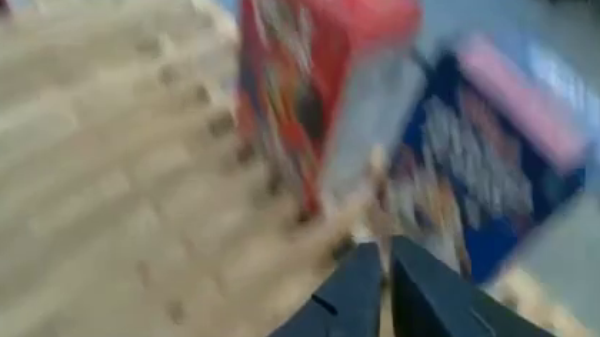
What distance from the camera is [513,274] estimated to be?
25.4 centimetres

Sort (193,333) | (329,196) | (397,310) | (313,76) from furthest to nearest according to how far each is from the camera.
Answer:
(329,196) → (193,333) → (313,76) → (397,310)

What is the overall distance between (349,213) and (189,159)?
0.329 feet

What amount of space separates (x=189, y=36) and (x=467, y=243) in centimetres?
25.3

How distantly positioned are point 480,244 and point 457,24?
87.44 inches

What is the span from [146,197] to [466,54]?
0.594 feet

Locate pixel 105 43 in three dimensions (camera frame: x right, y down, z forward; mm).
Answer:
(-131, -85, 328)

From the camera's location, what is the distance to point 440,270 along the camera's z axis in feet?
0.265

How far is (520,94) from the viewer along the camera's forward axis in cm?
14.5

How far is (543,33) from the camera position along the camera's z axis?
2.211m

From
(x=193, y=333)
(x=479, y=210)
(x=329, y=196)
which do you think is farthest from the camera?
(x=329, y=196)

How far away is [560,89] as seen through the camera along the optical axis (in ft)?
0.486

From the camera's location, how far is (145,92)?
0.998 ft

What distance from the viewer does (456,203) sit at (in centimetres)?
17.1

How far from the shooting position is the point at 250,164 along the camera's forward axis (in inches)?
10.91

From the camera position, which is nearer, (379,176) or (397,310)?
(397,310)

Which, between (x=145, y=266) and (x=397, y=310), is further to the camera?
(x=145, y=266)

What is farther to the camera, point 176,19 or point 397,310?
point 176,19

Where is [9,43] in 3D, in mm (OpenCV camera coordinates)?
(-187, -81, 317)

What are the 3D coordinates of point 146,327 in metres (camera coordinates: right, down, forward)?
(-0.069, 0.073, 0.217)

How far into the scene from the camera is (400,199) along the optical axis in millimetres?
196

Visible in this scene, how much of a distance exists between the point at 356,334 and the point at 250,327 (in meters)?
0.171

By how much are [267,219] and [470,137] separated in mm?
132
